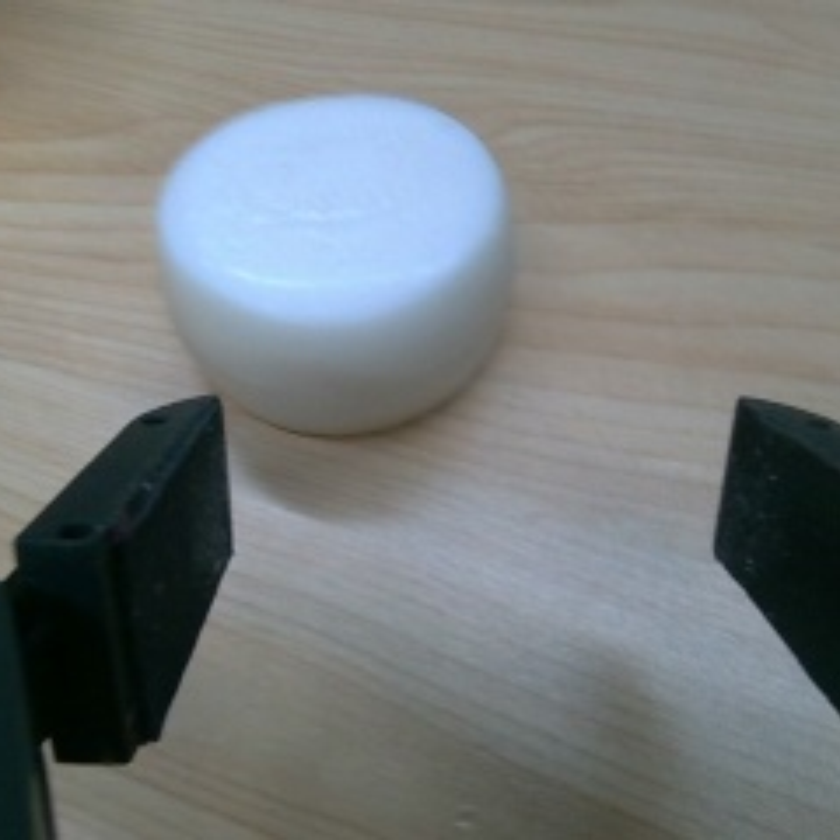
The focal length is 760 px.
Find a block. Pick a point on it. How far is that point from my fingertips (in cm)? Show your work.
Where the fingertips would meet: pixel (471, 464), depth ≈ 11.2 cm
Block: pixel (337, 253), depth ≈ 12.5 cm
Forward = object depth − fingertip depth = 12.5 − 11.2 = 1.3 cm
Right of the fingertips ≈ -2.1 cm
Down from the fingertips ≈ -3.4 cm
Straight-line distance = √(forward² + right² + down²) = √(1.3² + (-2.1)² + (-3.4)²) = 4.2 cm
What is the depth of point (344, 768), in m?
0.12
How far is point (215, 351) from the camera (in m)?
0.13
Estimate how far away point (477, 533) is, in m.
0.14
